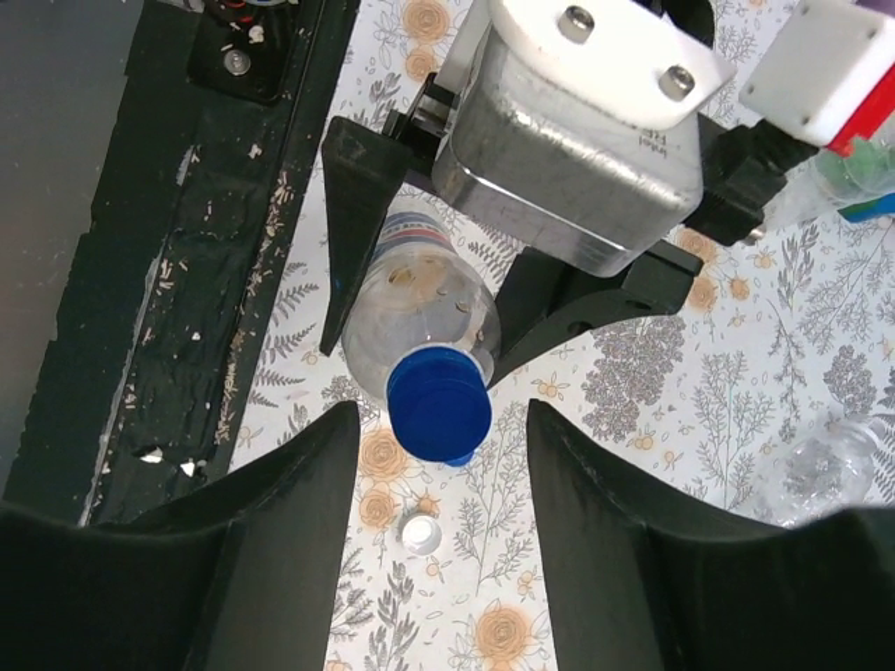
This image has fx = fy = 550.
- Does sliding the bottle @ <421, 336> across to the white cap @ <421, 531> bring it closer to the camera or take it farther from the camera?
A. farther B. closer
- A.
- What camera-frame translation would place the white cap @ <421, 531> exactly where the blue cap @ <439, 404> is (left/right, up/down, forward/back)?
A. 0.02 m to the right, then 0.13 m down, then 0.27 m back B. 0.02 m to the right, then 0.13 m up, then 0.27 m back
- B.
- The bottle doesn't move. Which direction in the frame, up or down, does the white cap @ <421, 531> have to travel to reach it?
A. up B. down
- A.
